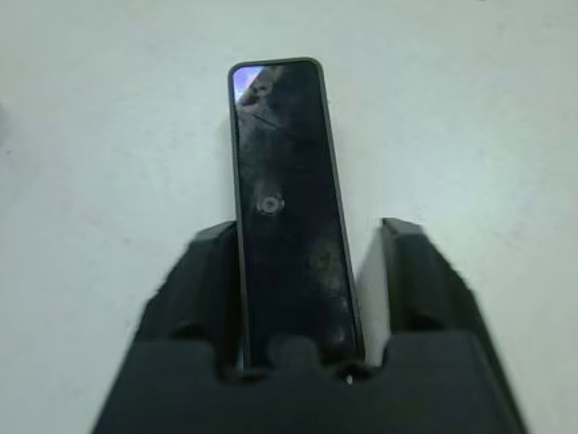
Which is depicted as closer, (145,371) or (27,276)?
(145,371)

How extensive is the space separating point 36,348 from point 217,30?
4.55 inches

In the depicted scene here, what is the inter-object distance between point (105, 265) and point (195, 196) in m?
0.03

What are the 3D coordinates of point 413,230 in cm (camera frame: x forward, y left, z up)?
(9.9, -3.1, -0.3)

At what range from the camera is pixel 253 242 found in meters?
0.10

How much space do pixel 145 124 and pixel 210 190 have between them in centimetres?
3.2

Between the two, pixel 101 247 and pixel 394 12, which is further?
pixel 394 12

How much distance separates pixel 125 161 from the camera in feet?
0.42

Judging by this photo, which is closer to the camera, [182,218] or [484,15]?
[182,218]

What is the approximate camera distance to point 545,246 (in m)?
0.11

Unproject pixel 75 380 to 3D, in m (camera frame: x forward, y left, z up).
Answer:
(0.105, 0.056, -0.043)

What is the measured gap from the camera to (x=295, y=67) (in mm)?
119

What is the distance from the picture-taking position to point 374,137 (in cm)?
12.8

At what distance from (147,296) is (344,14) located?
0.12 metres

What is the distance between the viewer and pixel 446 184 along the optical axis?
0.12 meters

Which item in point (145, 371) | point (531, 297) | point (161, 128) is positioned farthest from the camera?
point (161, 128)

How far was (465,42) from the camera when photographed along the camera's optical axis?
140 mm

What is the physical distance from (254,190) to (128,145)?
0.169 ft

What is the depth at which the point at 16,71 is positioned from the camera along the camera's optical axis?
0.14 meters

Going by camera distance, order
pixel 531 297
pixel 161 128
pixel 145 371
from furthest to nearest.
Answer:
pixel 161 128 > pixel 531 297 > pixel 145 371

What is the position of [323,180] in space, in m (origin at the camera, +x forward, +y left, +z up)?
(0.104, -0.009, 0.009)

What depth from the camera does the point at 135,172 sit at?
0.13 meters

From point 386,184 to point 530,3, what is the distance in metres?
0.09
